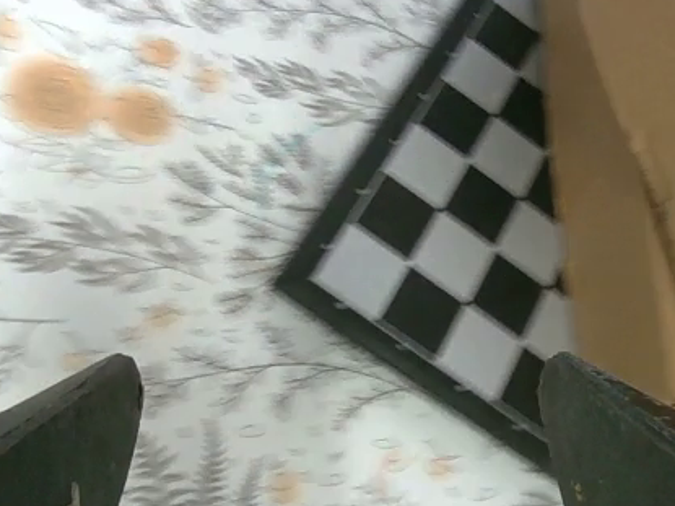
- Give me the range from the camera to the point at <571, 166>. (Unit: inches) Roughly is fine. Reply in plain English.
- The depth is 15 in.
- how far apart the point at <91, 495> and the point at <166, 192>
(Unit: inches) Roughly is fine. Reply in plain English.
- Approximately 9 in.
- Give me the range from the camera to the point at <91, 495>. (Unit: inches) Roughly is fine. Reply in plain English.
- Looks like 5 in.
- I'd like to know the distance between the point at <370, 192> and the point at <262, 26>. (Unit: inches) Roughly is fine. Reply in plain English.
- It comes to 5 in.
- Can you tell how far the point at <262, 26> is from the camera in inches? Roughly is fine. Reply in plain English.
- Roughly 15 in from the viewpoint.
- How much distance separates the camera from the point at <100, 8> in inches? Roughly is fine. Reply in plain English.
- Looks like 14 in.
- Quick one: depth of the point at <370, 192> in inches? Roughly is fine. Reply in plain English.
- Close to 14 in.
